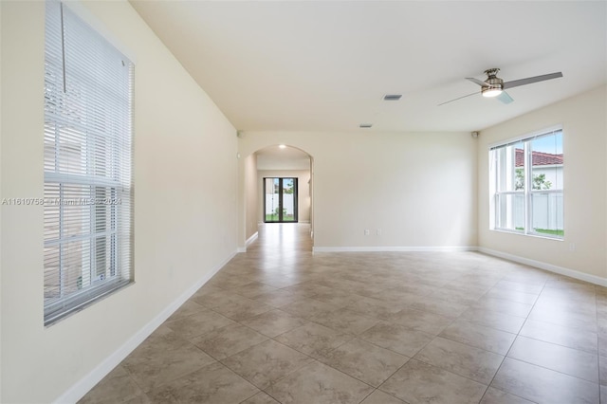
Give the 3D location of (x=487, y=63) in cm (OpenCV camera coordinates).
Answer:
(206, -156, 321)

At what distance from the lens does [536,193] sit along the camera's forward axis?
17.0 ft

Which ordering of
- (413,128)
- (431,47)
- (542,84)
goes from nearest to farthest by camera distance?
(431,47) < (542,84) < (413,128)

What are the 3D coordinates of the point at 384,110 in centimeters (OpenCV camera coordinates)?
(141, -159, 498)

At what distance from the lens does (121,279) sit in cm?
224

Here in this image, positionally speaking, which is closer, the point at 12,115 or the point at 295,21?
the point at 12,115

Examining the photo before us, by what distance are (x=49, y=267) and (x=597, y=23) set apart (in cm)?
456

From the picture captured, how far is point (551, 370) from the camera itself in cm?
201

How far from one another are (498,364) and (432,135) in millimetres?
5614

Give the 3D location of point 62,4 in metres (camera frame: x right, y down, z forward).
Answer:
(-1.36, -1.11, 1.61)

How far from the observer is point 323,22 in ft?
8.23

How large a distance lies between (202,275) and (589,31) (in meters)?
5.02

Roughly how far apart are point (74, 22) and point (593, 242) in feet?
20.7

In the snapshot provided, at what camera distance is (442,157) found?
21.9 ft

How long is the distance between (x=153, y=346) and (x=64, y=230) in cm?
121

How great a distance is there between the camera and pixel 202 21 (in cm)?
248

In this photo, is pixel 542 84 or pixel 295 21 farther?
pixel 542 84

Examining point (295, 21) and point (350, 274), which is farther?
point (350, 274)

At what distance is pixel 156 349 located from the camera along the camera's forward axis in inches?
89.9

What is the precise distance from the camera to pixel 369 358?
2170mm

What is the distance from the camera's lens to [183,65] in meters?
3.28

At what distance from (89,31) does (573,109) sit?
6054mm

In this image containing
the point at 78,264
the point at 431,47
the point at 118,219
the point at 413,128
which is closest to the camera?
the point at 78,264
